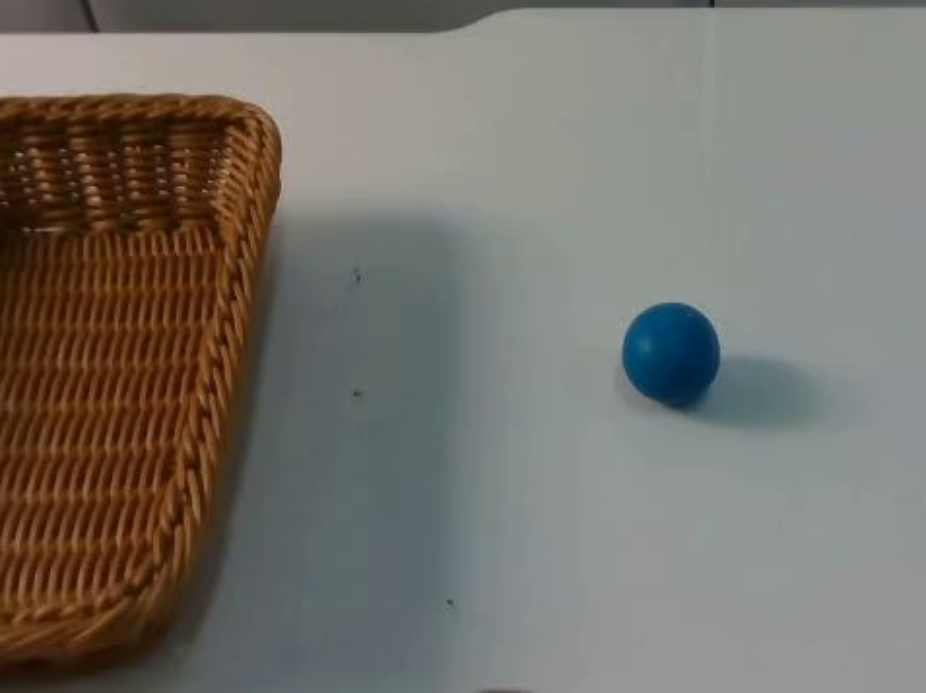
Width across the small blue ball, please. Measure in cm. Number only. 4.4
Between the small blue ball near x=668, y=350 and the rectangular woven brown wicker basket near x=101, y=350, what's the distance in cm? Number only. 25.3
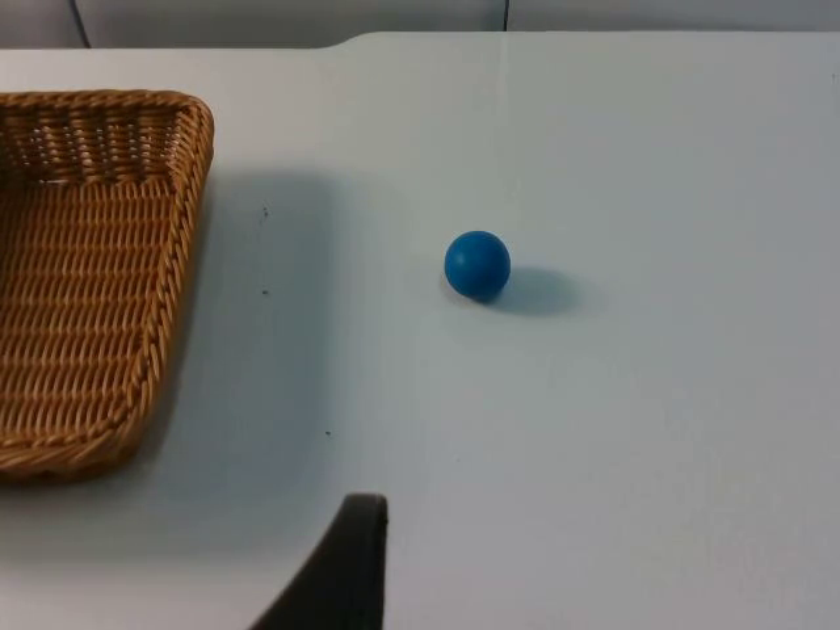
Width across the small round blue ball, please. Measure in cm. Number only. 4.4
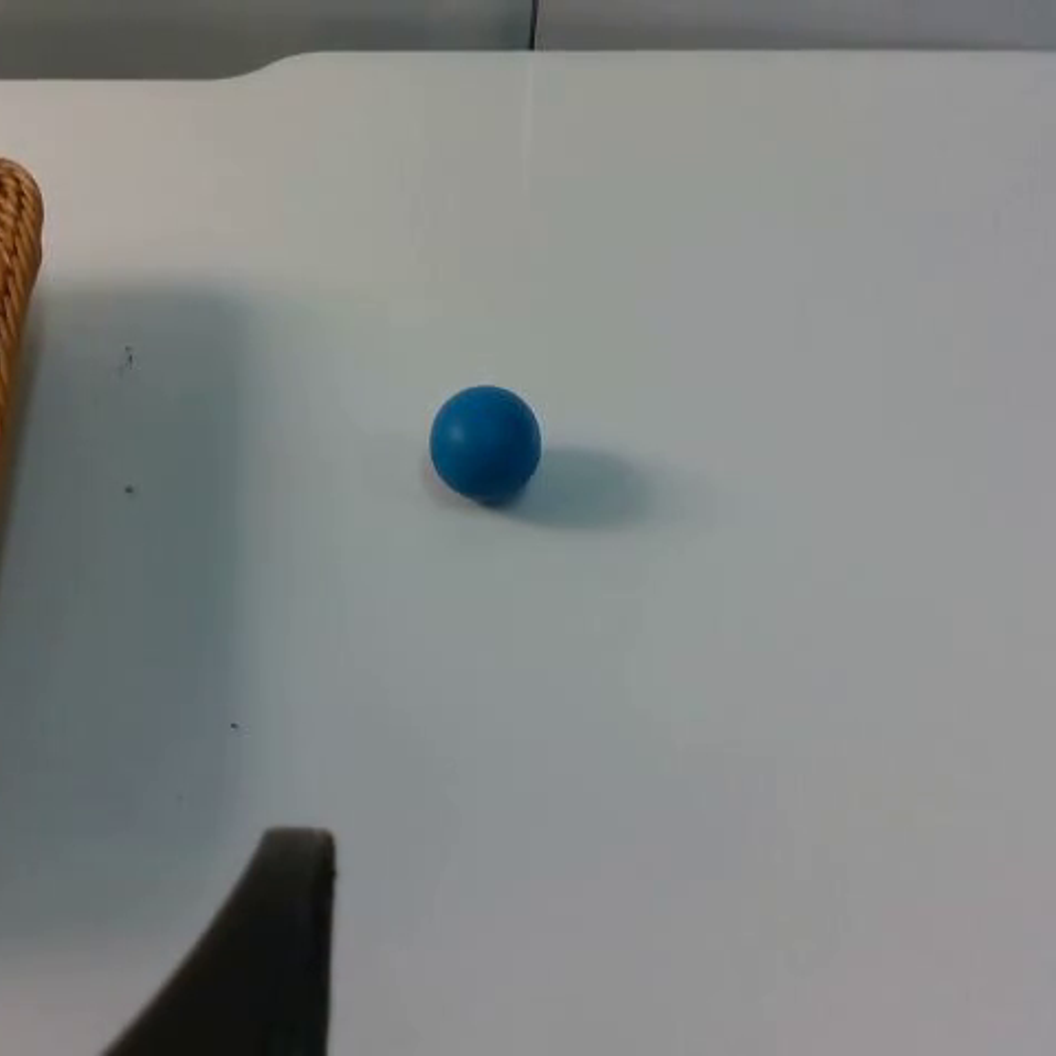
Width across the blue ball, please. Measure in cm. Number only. 4.3
